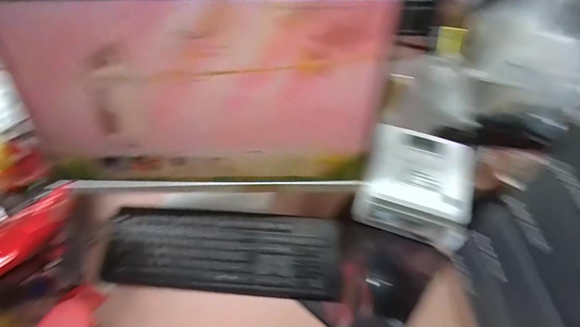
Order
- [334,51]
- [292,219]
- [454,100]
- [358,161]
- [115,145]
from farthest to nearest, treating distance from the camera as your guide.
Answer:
[454,100] → [292,219] → [358,161] → [115,145] → [334,51]

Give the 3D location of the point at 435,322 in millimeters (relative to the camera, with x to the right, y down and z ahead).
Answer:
(259, 284, 636)

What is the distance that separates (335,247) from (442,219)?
0.196 meters

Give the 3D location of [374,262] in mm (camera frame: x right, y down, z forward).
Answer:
(158, 187, 660)

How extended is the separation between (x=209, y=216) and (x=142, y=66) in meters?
0.326

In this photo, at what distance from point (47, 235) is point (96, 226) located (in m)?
0.139

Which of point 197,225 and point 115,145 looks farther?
point 197,225

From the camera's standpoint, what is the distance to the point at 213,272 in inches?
24.99

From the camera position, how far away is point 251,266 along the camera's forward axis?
0.641m

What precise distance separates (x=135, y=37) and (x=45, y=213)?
31.5 cm

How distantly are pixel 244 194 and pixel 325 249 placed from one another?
18.6 centimetres

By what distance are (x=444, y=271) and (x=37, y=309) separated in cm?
72.6

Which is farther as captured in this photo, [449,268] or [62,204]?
[449,268]

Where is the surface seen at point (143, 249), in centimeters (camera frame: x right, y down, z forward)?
(-27.9, 16.4, 63.7)

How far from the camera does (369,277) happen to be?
64.8cm

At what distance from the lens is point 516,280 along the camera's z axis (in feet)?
1.734

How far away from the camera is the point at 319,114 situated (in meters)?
0.580

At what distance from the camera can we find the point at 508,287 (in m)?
0.542

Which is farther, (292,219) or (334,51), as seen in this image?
(292,219)

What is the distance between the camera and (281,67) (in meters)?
0.516

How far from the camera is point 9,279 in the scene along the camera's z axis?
0.521m

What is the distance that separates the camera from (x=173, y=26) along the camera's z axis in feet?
1.512

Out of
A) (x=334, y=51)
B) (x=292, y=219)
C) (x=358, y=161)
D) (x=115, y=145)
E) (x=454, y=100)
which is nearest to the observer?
(x=334, y=51)
